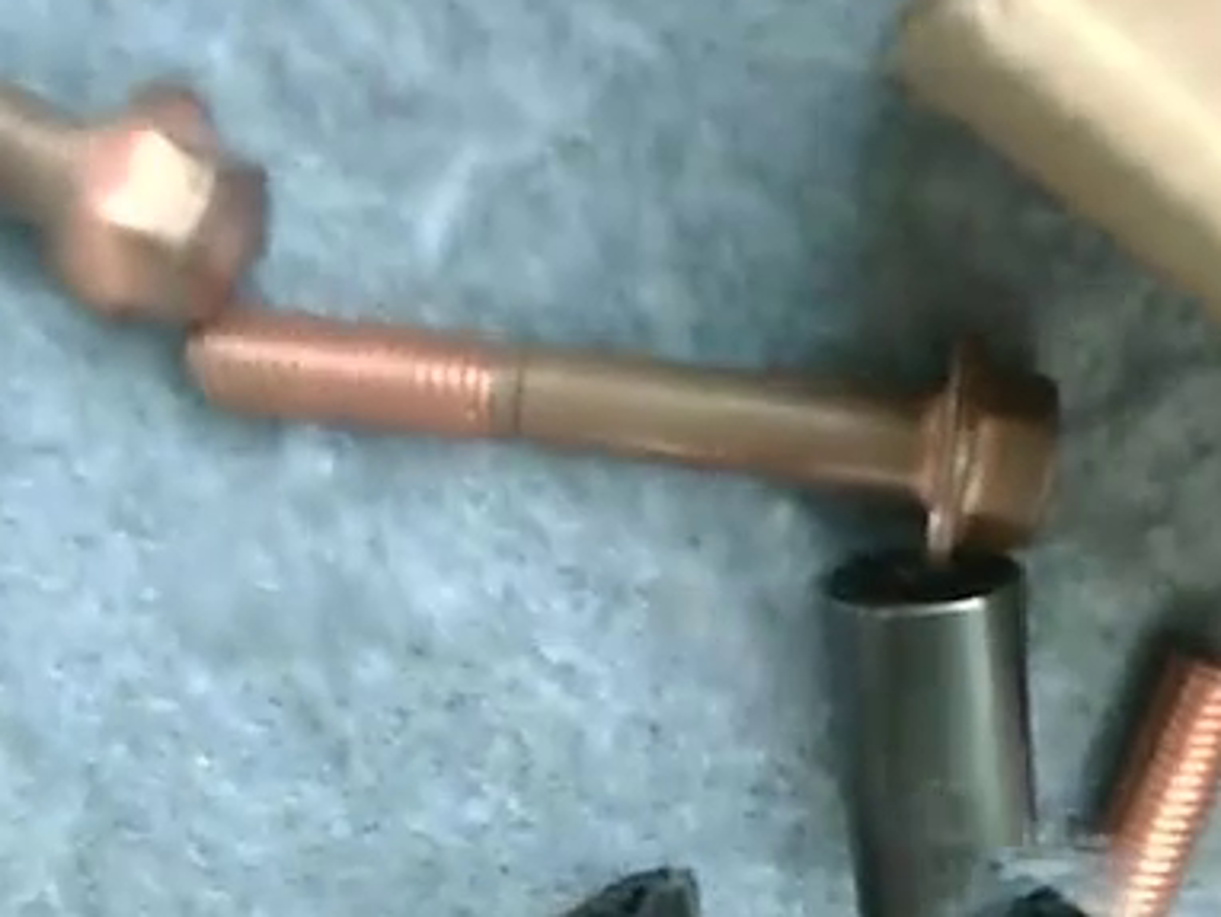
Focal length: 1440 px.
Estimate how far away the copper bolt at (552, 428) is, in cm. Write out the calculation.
True span ≈ 7.2 cm
Edges: (237, 410), (1051, 457)
Span in pixels = √((1051 - 237)² + (457 - 410)²) = 815 px
Distance from the camera = focal length · true span / span in pixels = 1440 · 7.2 / 815 = 12.7 cm
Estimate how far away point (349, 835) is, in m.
0.149
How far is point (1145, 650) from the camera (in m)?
0.141
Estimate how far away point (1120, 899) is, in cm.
14.2
